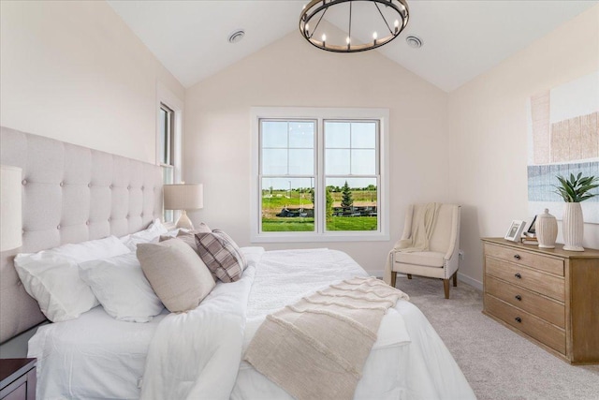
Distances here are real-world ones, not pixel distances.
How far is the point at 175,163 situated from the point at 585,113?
4.10 metres

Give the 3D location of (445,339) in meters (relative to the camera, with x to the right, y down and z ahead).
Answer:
(1.16, 1.10, 2.55)

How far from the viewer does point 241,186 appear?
4.33 m

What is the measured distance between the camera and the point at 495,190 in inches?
142

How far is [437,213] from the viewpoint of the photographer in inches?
161

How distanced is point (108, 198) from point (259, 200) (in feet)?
7.79

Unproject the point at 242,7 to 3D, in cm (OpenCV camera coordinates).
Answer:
(-58, -196, 327)

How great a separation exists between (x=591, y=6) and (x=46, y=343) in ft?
13.5

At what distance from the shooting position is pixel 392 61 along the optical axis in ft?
14.5

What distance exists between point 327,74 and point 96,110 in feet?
9.72

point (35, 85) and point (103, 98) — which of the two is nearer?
point (35, 85)

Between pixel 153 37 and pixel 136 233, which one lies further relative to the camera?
pixel 153 37

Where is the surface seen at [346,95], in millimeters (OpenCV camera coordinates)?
(645, -1432, 4398)

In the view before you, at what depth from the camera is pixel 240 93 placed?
431 centimetres

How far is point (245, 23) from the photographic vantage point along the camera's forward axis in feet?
11.8

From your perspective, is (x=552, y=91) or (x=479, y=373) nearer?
(x=479, y=373)

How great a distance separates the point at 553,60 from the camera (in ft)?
9.35

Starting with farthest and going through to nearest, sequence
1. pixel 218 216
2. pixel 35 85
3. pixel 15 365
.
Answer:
1. pixel 218 216
2. pixel 35 85
3. pixel 15 365

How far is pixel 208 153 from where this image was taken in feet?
14.1

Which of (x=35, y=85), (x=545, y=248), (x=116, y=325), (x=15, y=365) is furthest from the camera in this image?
(x=545, y=248)

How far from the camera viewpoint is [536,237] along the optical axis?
2.69 metres

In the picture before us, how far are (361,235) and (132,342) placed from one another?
3.46m

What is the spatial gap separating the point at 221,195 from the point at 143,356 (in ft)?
10.1
